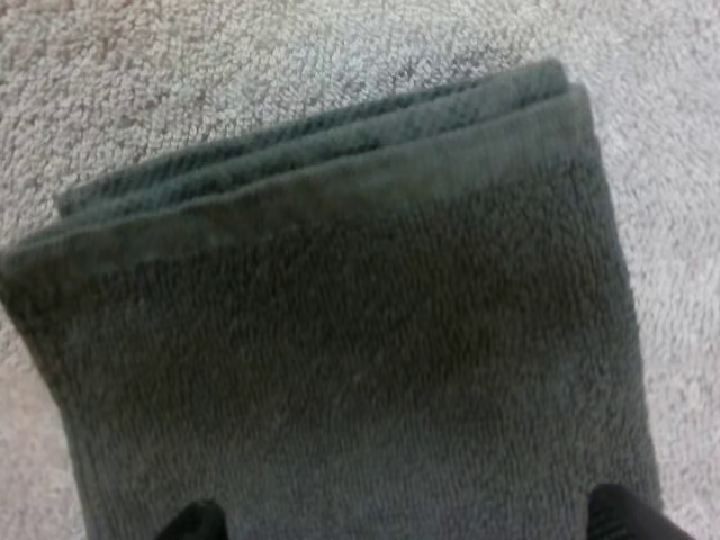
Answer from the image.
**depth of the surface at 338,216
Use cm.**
16.7 cm.

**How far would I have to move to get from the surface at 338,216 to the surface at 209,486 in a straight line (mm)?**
approx 68 mm

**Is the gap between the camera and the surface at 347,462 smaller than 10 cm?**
no

